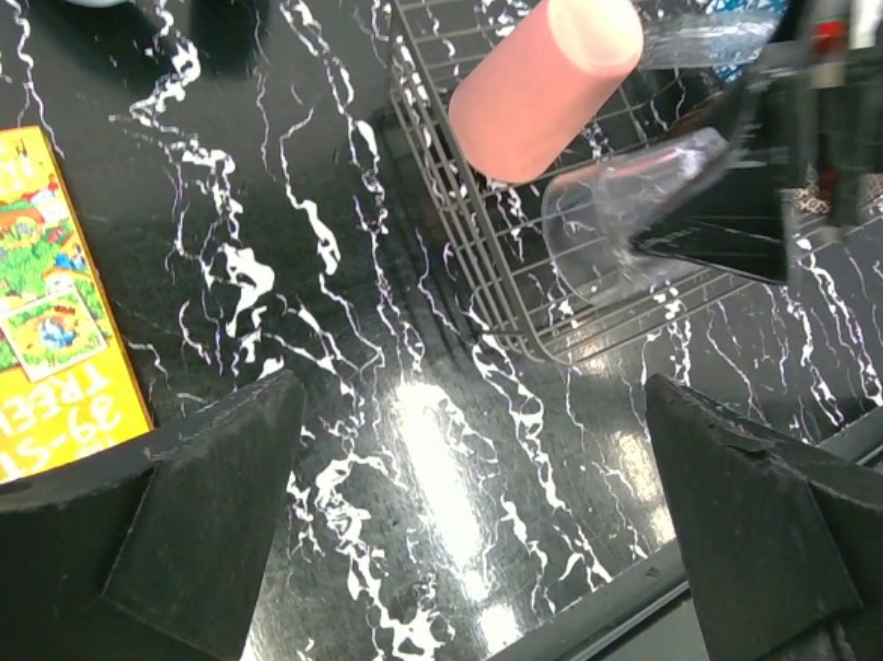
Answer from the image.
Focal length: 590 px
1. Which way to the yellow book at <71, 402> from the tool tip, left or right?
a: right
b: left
b
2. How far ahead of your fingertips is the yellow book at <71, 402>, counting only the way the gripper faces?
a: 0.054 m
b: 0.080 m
b
